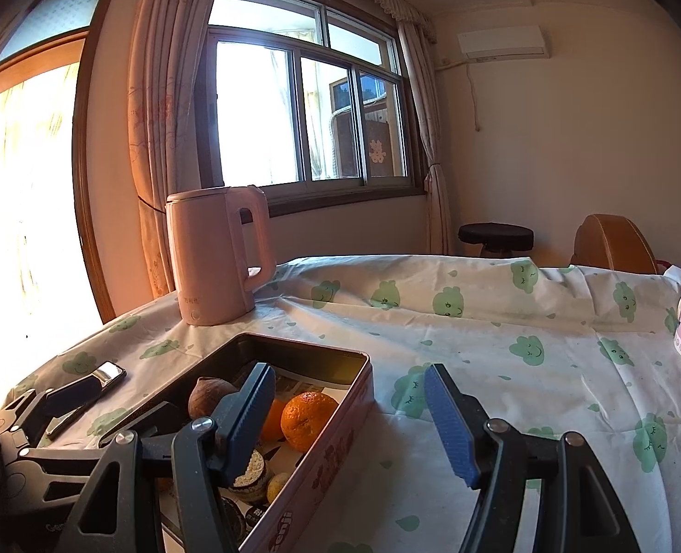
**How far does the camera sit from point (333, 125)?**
65.3 inches

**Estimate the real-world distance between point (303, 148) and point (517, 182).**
68.9 inches

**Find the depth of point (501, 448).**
2.3 inches

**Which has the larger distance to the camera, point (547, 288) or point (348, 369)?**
point (547, 288)

